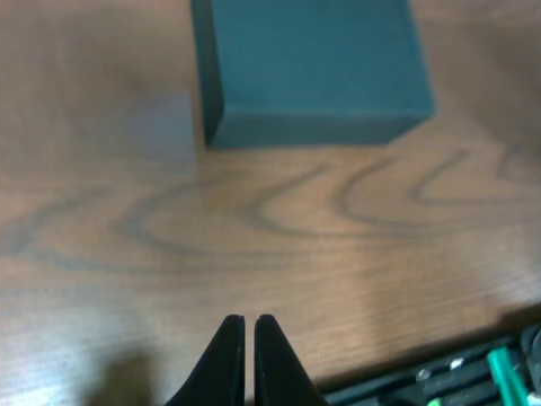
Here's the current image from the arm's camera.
how far apart pixel <409, 191> and pixel <14, 112>
Report lengths in cm. No need to be exact. Don't use digits.
Answer:
Forty centimetres
how far apart pixel <278, 336> and pixel <524, 316>
Report lengths in cm. No need to be exact. Don't use digits.
Answer:
Forty-six centimetres
how far apart pixel <508, 327> and pixel <105, 219>
Report lengths in cm. No need to be exact. Don't use digits.
Answer:
Forty-four centimetres
At what distance from the camera does pixel <278, 336> appear (cm)? No need to be exact. Don't use digits.
Answer:
Eight centimetres
What's farther from the viewpoint: pixel <14, 112> or pixel <524, 316>?
Answer:
Pixel <524, 316>
Could you figure out which of pixel <409, 191> and pixel <105, 219> is farther away?
Answer:
Pixel <409, 191>
For pixel <508, 327> and pixel <491, 37>, whose distance to the camera is larger?
Answer:
Pixel <491, 37>
